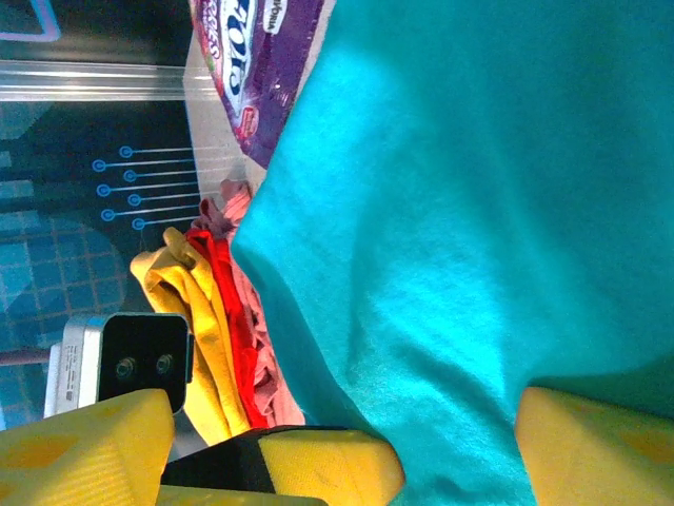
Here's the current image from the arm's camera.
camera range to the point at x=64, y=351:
5.9 in
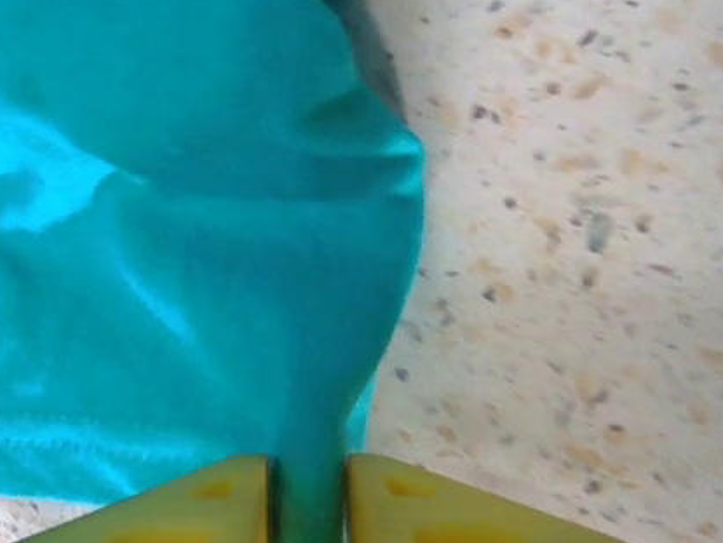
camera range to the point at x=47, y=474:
5.6 in
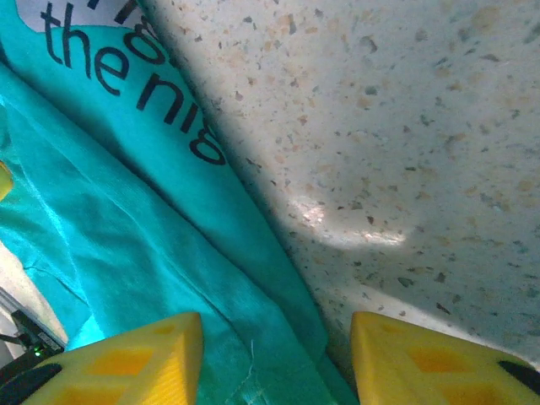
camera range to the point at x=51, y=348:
15.1 in
